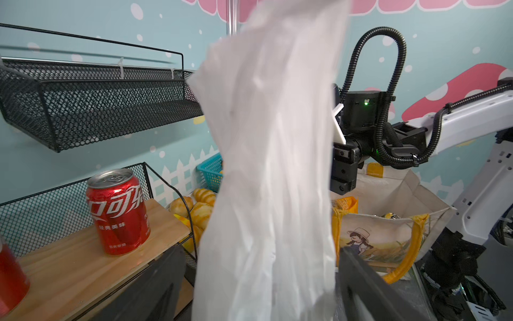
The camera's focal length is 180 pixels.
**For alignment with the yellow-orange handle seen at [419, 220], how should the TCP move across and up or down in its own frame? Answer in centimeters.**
30.0cm right and 16.3cm down

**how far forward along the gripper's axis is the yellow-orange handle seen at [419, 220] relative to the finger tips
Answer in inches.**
7.2in

